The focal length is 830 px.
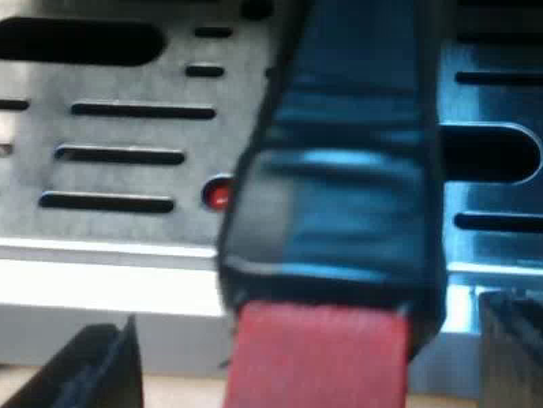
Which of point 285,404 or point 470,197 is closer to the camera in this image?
point 285,404

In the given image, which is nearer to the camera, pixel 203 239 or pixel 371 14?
pixel 371 14

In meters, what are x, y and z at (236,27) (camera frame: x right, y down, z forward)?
(-0.011, -0.054, 0.255)

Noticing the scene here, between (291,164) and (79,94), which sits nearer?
(291,164)

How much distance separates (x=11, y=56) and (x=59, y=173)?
0.178 ft

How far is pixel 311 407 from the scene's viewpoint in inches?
3.40

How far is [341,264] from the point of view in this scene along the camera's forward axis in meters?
0.090

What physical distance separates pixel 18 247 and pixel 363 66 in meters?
0.142

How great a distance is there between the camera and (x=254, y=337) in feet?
0.297

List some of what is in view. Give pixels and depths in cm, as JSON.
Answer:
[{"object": "drip tray", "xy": [23, 135], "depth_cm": 23.9}, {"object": "handle", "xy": [364, 115], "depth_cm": 9.9}]

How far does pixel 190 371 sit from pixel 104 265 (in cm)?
4.0

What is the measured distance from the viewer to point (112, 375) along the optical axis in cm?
11.3

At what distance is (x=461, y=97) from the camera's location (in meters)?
0.231

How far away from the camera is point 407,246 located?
0.091m

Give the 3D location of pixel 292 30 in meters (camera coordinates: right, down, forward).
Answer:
(0.003, -0.023, 0.110)

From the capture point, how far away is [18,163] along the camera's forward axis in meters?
0.233

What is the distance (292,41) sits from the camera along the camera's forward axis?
0.356 feet

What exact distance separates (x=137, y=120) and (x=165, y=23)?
1.51 inches
